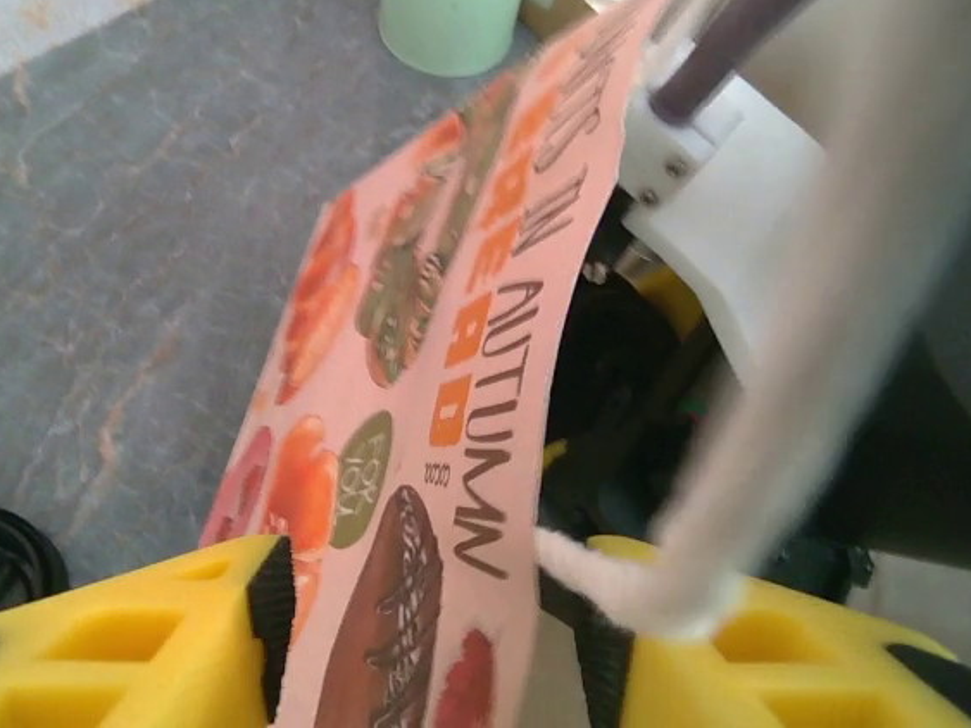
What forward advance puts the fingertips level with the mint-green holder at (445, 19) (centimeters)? 44.3 centimeters
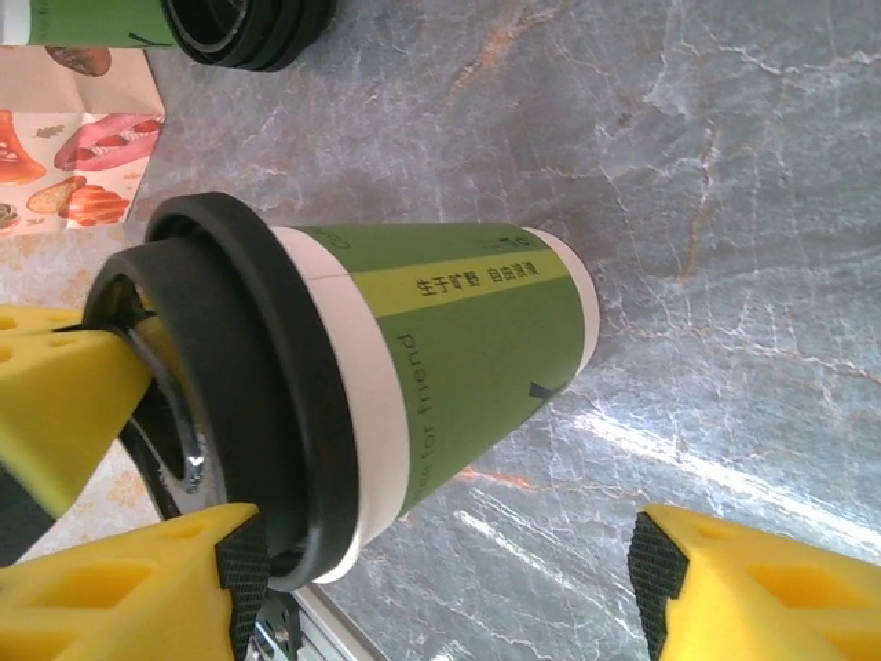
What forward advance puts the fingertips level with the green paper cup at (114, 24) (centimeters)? 27.5 centimeters
